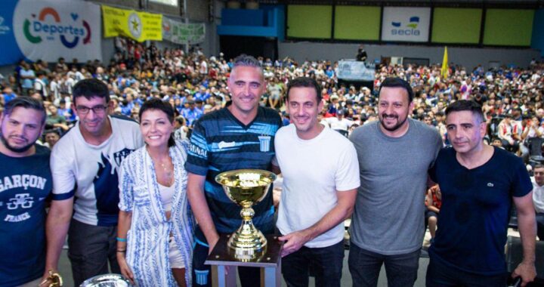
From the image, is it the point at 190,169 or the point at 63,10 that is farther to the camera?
the point at 63,10

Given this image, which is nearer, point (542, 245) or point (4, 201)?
point (4, 201)

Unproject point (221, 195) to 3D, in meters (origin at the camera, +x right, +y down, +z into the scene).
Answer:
(-0.27, 0.28, 2.27)

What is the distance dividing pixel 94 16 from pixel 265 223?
51.3 feet

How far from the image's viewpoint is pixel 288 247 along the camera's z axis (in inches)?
81.0

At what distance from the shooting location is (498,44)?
27500 mm

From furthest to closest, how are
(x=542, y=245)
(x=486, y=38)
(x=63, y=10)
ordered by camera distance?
(x=486, y=38)
(x=63, y=10)
(x=542, y=245)

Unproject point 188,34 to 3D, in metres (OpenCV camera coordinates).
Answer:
(-4.57, -5.98, 23.38)

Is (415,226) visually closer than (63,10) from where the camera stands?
Yes

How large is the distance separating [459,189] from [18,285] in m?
2.34

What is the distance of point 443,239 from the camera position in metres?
2.36

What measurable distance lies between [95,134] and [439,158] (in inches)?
76.1

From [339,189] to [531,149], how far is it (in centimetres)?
858

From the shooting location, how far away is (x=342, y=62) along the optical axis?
1705 centimetres

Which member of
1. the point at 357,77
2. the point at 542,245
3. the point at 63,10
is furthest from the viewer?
the point at 357,77

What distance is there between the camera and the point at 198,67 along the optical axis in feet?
69.2

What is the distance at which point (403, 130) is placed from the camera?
236 cm

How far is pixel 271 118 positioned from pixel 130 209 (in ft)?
2.95

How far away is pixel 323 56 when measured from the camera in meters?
29.0

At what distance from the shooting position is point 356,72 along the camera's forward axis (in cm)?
1691

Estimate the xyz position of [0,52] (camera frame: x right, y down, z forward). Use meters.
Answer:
(-7.55, -2.53, 11.88)

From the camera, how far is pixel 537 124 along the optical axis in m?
9.92

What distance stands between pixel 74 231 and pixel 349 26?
28.3m
